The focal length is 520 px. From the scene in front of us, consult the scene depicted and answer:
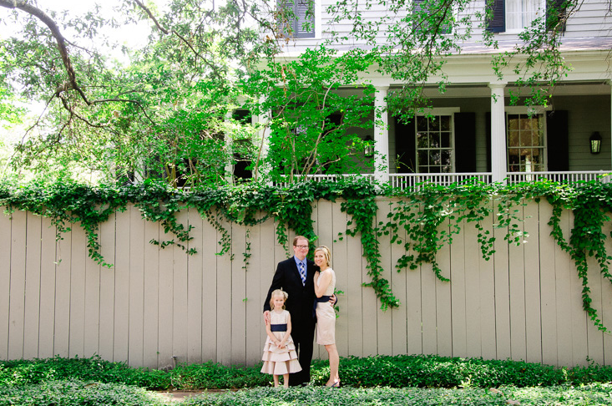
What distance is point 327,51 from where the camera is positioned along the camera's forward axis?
9457 mm

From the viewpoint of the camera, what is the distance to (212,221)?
6.47 meters

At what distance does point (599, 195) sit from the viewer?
238 inches

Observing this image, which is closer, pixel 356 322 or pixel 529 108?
pixel 356 322

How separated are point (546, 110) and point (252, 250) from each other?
10017 millimetres

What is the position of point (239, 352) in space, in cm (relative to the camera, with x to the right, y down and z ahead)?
(-82, 183, 636)

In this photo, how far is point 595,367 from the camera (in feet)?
19.7

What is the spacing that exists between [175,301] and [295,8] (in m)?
9.22

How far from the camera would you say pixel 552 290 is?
625 cm

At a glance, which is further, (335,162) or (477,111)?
(477,111)

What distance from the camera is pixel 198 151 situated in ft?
33.1

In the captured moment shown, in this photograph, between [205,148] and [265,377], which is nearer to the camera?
[265,377]

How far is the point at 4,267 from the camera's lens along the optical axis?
6575 millimetres

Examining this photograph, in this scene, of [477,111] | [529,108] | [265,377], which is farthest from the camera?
[477,111]

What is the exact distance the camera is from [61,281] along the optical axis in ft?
21.4

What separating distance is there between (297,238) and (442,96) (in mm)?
8984

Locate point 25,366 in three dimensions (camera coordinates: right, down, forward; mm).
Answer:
(-3181, 1850, 5919)

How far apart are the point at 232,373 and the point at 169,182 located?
6653 millimetres

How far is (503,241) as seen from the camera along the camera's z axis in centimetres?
636

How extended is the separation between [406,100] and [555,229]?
3.44 meters

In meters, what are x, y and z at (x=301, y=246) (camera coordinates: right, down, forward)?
(-0.04, 0.45, 5.47)

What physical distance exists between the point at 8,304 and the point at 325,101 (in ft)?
19.4

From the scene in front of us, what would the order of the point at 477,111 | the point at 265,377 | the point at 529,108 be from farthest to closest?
1. the point at 477,111
2. the point at 529,108
3. the point at 265,377
